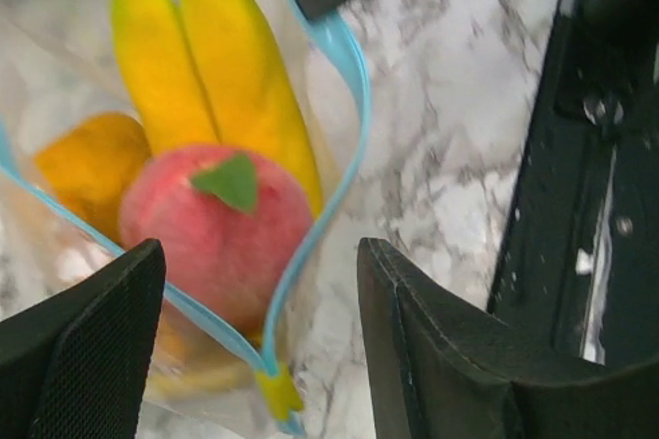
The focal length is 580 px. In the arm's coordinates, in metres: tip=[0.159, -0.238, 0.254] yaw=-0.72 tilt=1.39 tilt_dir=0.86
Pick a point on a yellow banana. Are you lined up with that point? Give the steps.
Yellow banana: at (242, 71)
Spot straight below the gripper: (282, 400)
Offset right in the image ≈ -0.011 m
Offset up in the image ≈ 0.091 m
Image right, in the arm's axes = (cos(yaw), sin(yaw)) = (cos(-0.72), sin(-0.72)) = (0.752, -0.659)
Image up, in the arm's axes = (-sin(yaw), cos(yaw)) = (0.659, 0.752)
Move = offset right * image right + offset up * image up = -0.011 * (0.752, -0.659) + 0.091 * (0.659, 0.752) = (0.052, 0.076) m
Goal = tip + move = (0.159, -0.238) + (0.052, 0.076) = (0.211, -0.162) m
Length of the move = sqrt(0.052^2 + 0.076^2) = 0.092 m
Lined up (within 0.02 m)? 0.092 >= 0.02, so no
